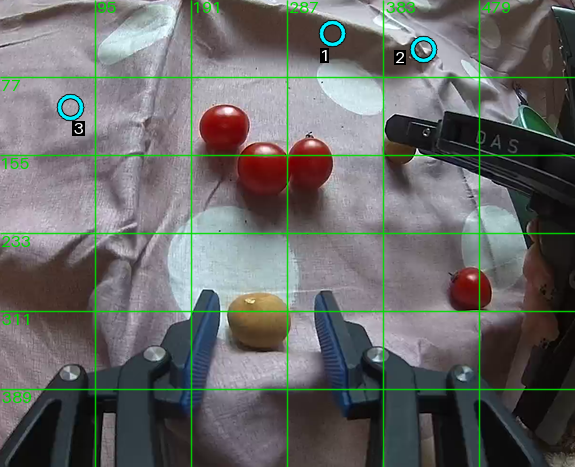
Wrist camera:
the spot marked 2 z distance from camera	258 millimetres
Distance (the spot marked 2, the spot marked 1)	115 millimetres
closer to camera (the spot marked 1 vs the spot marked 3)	The spot marked 3
